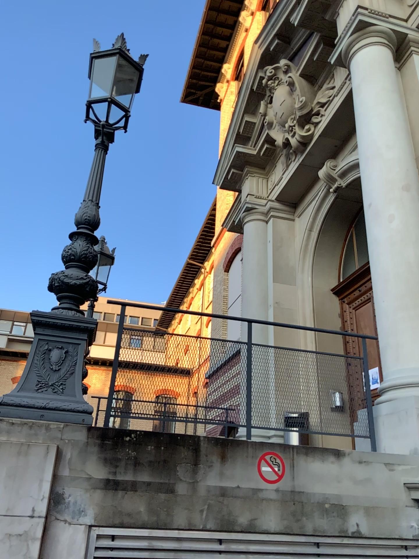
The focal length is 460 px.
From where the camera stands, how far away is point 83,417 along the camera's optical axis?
2.98 m

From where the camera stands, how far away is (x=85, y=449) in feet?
9.28

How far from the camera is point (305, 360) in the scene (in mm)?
3865

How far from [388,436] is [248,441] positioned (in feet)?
4.39

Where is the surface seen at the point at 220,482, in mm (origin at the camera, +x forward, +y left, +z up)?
(2959, -75, -1339)

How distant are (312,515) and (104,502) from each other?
4.44 ft

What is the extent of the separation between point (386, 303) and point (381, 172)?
1.46 metres

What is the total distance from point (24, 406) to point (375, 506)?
2.44 meters

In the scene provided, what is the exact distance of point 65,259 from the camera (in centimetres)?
355

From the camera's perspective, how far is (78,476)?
2.76 meters

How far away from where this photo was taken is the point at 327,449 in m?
3.29

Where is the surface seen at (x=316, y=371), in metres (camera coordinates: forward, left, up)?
(3.88, -0.91, -0.82)

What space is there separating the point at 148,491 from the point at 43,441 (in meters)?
0.71

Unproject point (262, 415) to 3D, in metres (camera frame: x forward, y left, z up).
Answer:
(3.65, -0.42, -1.12)

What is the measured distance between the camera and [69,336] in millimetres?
3299

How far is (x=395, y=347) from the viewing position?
160 inches

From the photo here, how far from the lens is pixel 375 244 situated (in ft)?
15.2
